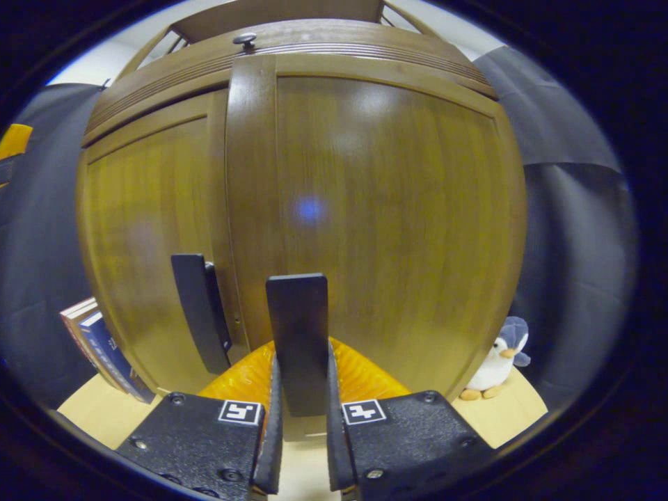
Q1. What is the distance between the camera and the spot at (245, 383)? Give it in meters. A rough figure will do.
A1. About 0.08 m

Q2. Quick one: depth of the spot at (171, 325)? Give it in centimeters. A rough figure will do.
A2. About 18 cm

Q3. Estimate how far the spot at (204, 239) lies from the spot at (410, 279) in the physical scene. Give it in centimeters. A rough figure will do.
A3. About 17 cm

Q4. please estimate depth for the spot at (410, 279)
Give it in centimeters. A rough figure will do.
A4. About 18 cm

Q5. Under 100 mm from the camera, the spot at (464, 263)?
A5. No

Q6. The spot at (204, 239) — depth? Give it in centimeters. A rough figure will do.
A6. About 16 cm

